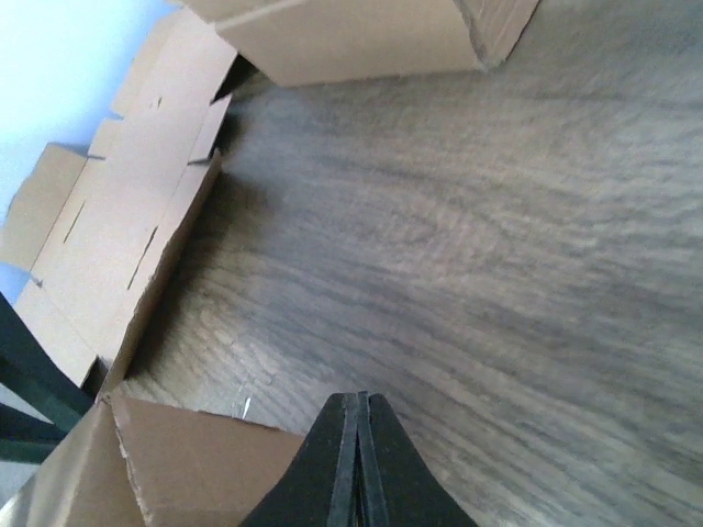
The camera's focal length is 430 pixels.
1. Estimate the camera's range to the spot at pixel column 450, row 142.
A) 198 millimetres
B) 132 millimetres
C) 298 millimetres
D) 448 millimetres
A
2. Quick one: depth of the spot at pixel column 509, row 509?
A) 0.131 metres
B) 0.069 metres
A
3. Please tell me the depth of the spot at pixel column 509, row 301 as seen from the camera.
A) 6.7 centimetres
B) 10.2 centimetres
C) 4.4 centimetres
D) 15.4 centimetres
D
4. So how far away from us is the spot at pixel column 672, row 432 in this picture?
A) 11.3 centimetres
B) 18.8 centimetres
A
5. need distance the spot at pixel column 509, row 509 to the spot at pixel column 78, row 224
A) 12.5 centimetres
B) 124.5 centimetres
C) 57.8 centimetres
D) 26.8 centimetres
C
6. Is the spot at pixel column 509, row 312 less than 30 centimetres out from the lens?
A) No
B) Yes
B
